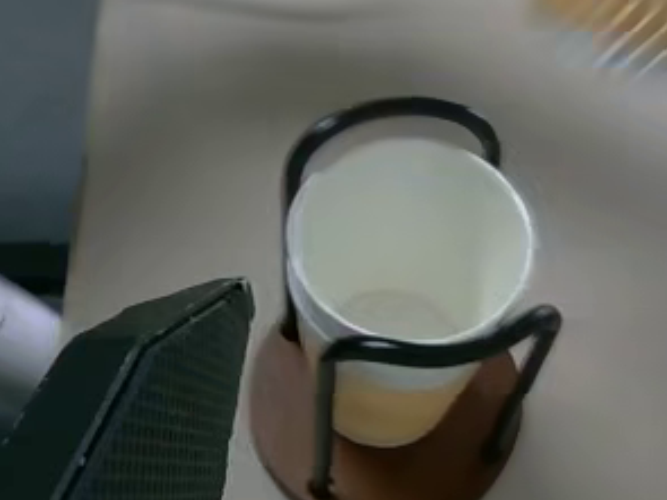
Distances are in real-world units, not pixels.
- direct distance the spot at pixel 195,349–the spot at pixel 23,367: 50.0 cm
- the spot at pixel 491,340 compared to the spot at pixel 209,154, nearer: the spot at pixel 491,340
- the spot at pixel 460,118 depth from viewpoint: 28.9 cm
- the spot at pixel 584,114 z distance from camera: 42.4 cm
